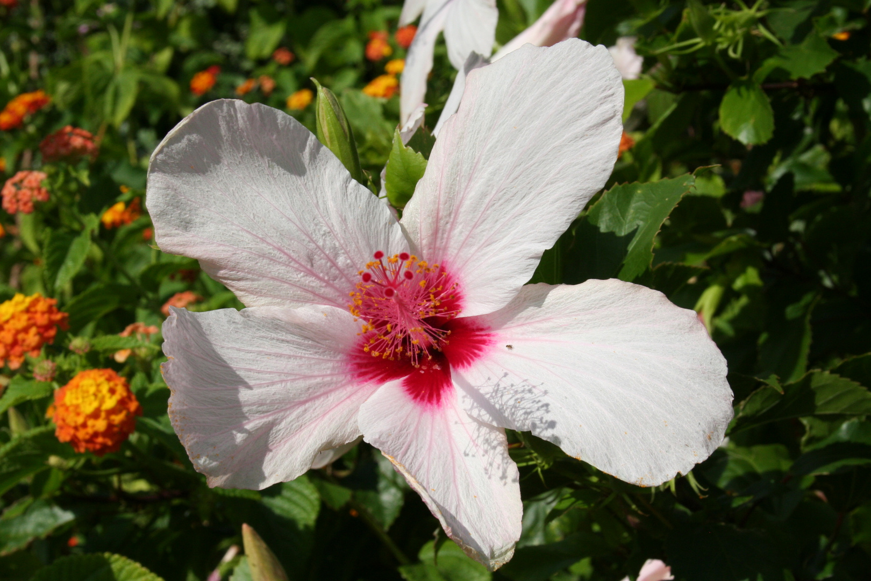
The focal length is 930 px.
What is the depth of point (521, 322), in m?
0.236
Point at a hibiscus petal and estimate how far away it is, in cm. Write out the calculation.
Position in the image: (602, 379)
Opposite edges: (475, 321), (730, 413)
Size in pixels = √((730 − 475)² + (413 − 321)²) = 271 px
Actual size ≈ 6.4 cm
Distance = focal length × actual size / size in pixels = 930 × 6.4 / 271 = 22.0 cm
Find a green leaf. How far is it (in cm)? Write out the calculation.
Position in the image: (639, 217)
Opposite edges: (618, 275), (687, 174)
Size in pixels = √((687 − 618)² + (275 − 174)²) = 122 px
Actual size ≈ 3.4 cm
Distance = focal length × actual size / size in pixels = 930 × 3.4 / 122 = 25.9 cm
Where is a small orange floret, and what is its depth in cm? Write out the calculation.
Position in the image: (95, 411)
Opposite edges: (55, 430), (133, 395)
Size in pixels = √((133 − 55)² + (430 − 395)²) = 85 px
Actual size ≈ 2.9 cm
Distance = focal length × actual size / size in pixels = 930 × 2.9 / 85 = 31.7 cm
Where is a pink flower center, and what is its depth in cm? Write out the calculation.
Position in the image: (411, 326)
Opposite edges: (378, 253), (441, 399)
Size in pixels = √((441 − 378)² + (399 − 253)²) = 159 px
Actual size ≈ 4.3 cm
Distance = focal length × actual size / size in pixels = 930 × 4.3 / 159 = 25.2 cm
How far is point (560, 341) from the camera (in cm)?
22.8
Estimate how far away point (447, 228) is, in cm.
24.1
